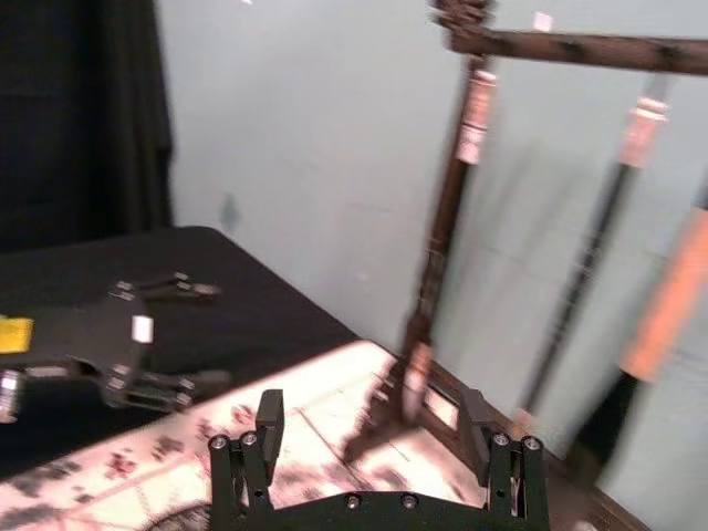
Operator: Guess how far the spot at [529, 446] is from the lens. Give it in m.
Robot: 0.131 m
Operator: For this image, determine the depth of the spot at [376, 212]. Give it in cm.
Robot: 49.2 cm
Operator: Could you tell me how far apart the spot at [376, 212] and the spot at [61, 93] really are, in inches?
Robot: 27.1 in
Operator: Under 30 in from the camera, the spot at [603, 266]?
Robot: Yes
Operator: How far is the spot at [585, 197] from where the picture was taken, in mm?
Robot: 329 mm
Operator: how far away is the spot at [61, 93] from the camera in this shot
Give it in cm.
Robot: 79.5 cm
